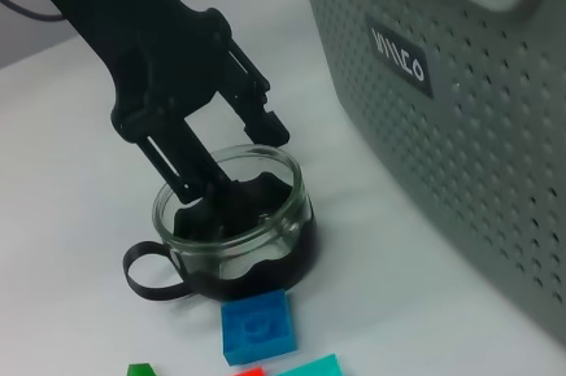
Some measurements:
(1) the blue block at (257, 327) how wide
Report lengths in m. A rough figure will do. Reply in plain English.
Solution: Approximately 0.03 meters.
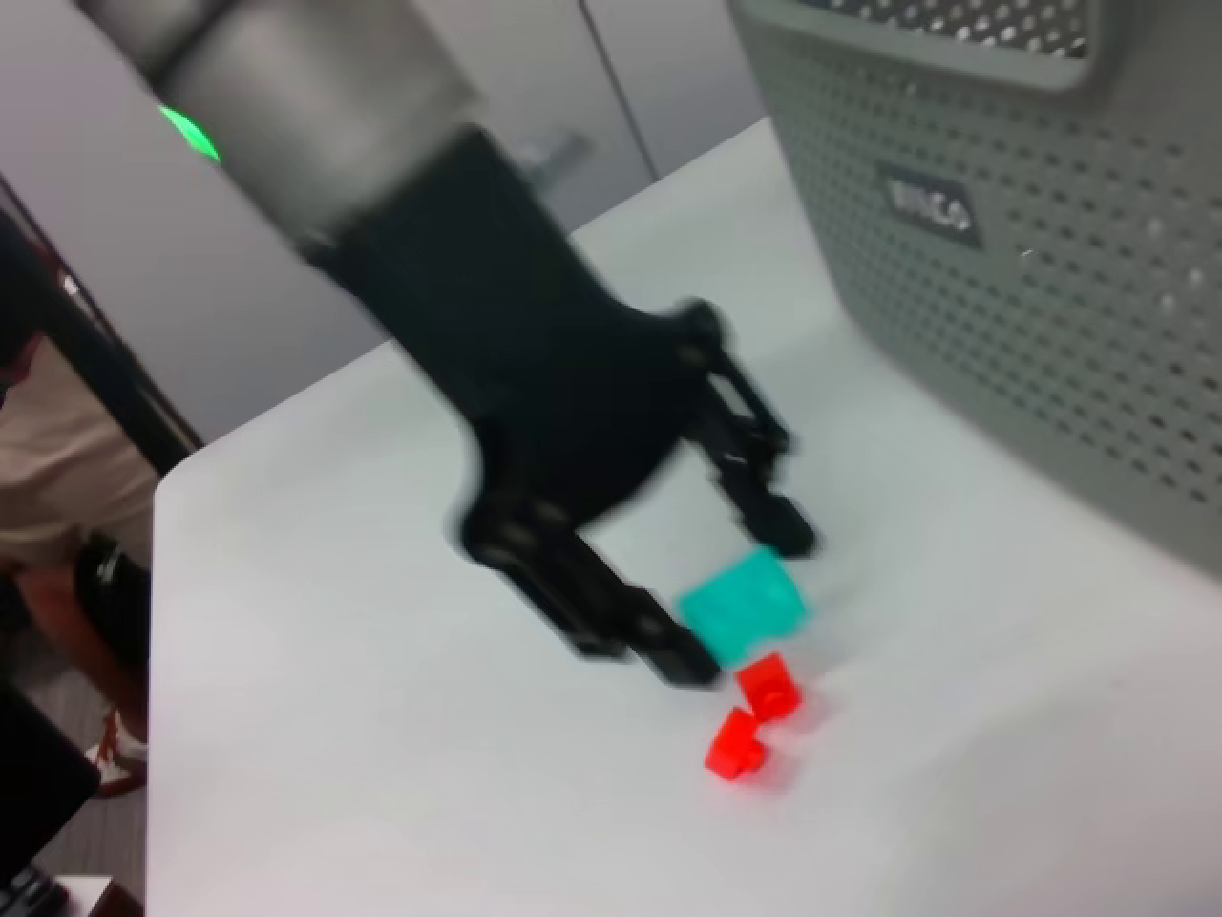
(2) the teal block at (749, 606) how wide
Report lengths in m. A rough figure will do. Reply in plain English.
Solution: Approximately 0.02 meters.
